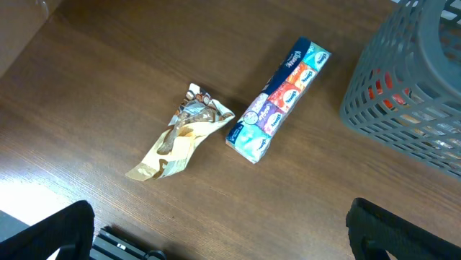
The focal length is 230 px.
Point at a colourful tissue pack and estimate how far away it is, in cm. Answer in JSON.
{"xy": [250, 136], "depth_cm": 42.0}
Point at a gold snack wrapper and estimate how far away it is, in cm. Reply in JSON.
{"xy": [202, 115], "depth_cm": 43.2}
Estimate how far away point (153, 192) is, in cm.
45.1
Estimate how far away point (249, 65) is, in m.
0.517
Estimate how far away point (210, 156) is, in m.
0.470
